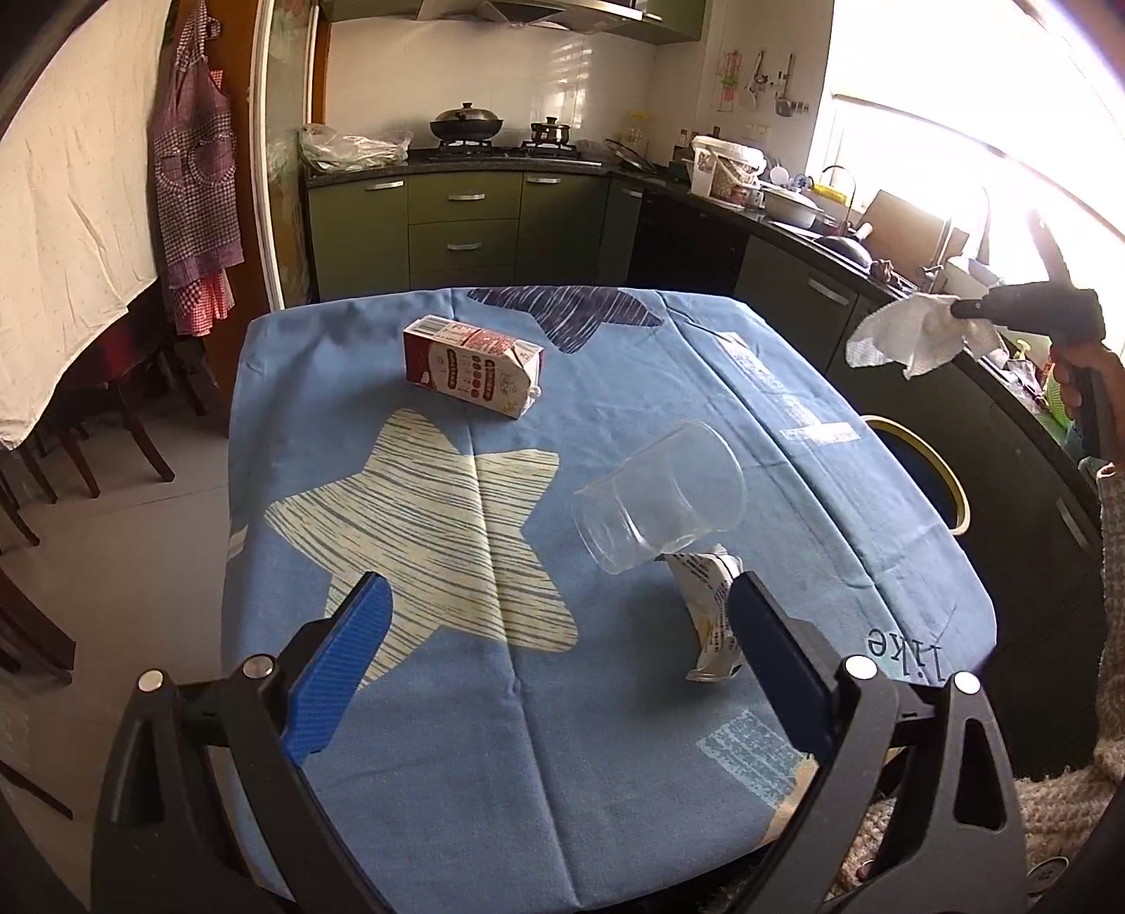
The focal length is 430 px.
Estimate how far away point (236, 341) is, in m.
1.021
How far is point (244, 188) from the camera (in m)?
0.724
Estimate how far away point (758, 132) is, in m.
1.336
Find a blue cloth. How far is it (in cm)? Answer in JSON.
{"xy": [493, 775], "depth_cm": 15.9}
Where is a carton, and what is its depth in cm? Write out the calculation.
Position in the image: (470, 363)
Endpoints: (460, 398), (483, 328)
Apparent span = sqrt((483 - 460)**2 + (398 - 328)**2) = 74 px
True span ~ 6.1 cm
Distance = focal length * true span / apparent span = 430 * 6.1 / 74 = 35.4 cm
